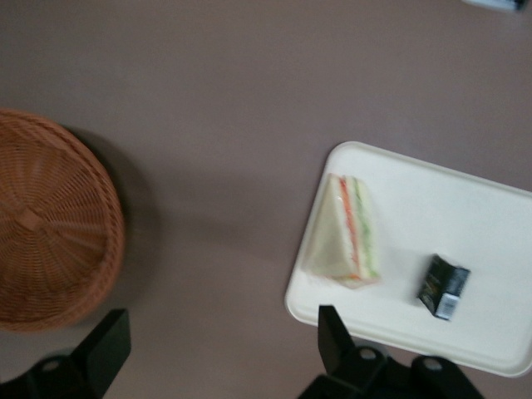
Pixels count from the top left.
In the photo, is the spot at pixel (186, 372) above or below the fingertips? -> Below
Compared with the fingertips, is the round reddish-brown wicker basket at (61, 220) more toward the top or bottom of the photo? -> Top
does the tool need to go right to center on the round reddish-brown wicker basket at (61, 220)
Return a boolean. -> False
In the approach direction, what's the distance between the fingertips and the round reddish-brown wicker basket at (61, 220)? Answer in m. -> 0.285
